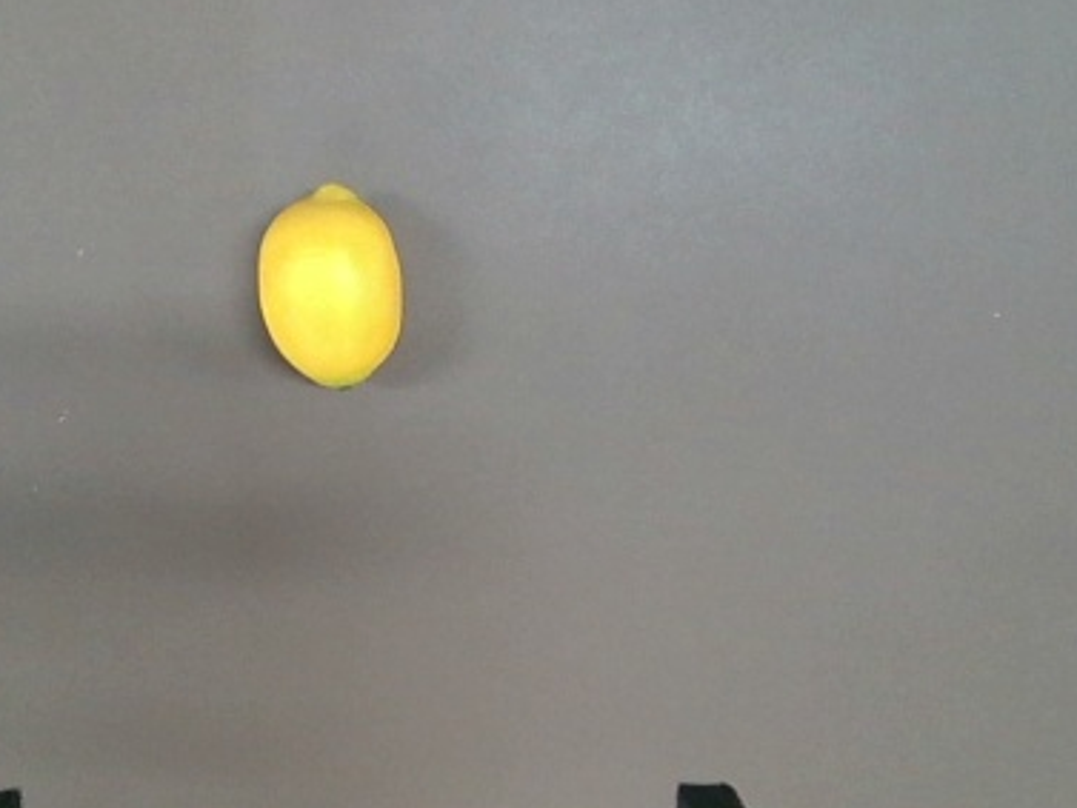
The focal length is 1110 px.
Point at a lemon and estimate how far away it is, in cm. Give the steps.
Pixel: (332, 284)
Endpoints: (329, 184), (329, 386)
Apparent size = 386 - 184 = 202 px
True size ≈ 9.2 cm
Distance = focal length · true size / apparent size = 1110 · 9.2 / 202 = 50.6 cm
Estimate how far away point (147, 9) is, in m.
0.517
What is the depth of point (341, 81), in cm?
52.1
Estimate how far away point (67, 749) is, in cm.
58.8
